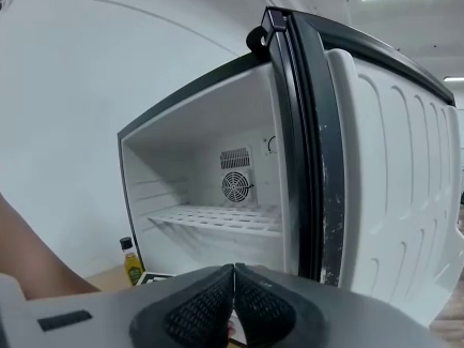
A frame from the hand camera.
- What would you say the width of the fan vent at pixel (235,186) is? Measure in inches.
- 3.1 in
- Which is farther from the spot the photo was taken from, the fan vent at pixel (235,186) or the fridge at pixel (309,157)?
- The fan vent
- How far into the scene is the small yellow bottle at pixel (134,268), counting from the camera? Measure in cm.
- 37.0 cm
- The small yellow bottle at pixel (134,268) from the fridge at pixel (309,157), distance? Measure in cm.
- 49.7 cm
